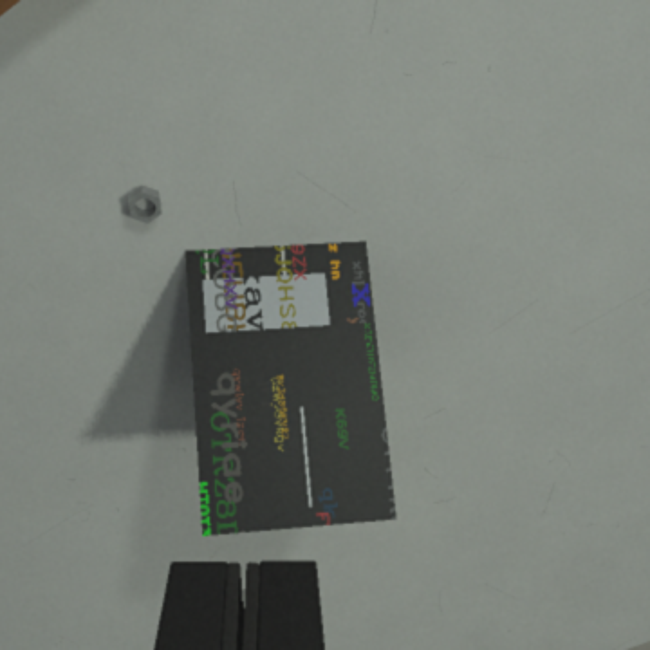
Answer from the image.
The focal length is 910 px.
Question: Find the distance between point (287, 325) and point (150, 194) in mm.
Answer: 61mm.

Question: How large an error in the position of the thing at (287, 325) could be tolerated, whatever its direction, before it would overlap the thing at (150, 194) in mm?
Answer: 17mm.

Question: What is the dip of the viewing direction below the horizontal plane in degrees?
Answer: 53 degrees.

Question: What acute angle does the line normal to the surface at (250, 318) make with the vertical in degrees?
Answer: 50 degrees.

